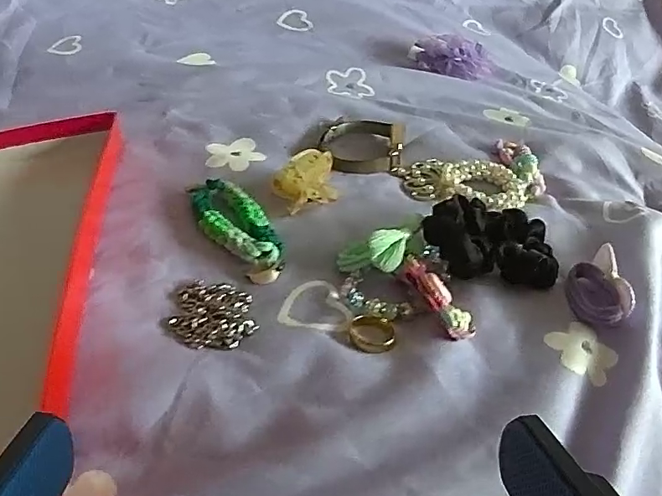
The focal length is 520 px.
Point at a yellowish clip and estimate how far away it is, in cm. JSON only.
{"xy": [304, 180], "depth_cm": 30.7}
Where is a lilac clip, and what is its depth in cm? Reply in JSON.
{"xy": [602, 291], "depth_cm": 24.5}
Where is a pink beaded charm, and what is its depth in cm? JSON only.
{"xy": [437, 291], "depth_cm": 25.0}
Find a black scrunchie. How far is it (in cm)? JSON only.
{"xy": [491, 239], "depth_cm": 29.0}
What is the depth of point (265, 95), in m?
0.411
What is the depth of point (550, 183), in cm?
35.8
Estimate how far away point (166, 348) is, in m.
0.238
